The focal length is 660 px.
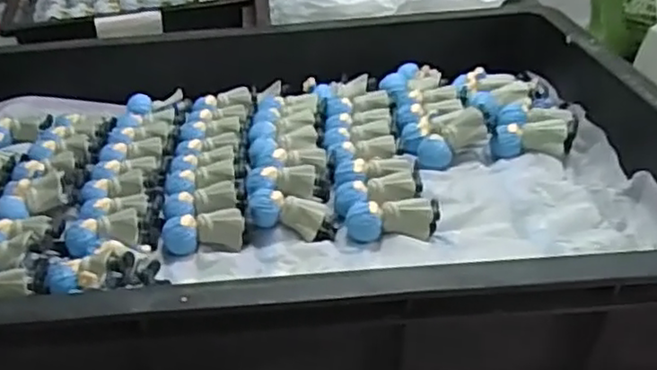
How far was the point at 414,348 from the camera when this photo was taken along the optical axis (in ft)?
1.170

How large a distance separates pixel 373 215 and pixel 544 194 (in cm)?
13.9

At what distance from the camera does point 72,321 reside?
31.7 cm

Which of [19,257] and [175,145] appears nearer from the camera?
[19,257]

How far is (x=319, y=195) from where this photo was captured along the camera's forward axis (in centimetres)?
49.2

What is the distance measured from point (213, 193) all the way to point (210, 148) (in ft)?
0.251

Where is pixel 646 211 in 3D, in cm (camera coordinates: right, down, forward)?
(22.7, 2.1, 50.1)

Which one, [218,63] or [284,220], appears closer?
[284,220]

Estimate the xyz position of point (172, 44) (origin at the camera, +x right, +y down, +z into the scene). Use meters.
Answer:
(-0.153, -0.136, 0.641)

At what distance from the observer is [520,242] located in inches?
18.36

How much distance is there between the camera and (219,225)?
45.7 cm

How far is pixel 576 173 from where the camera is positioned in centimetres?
56.4

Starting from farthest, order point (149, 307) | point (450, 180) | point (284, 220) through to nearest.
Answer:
point (450, 180)
point (284, 220)
point (149, 307)

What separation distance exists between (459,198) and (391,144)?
0.241 ft

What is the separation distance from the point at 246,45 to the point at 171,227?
0.260 m

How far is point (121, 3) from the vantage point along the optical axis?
0.962 meters

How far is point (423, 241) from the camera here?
457mm

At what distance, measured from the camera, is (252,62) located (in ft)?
2.134

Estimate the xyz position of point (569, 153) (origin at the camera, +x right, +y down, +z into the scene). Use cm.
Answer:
(19.7, -2.4, 57.3)

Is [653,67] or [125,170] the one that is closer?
[125,170]

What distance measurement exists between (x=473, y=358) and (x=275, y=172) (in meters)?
0.203

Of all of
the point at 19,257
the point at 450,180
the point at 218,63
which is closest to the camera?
the point at 19,257

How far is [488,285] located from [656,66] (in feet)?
1.469
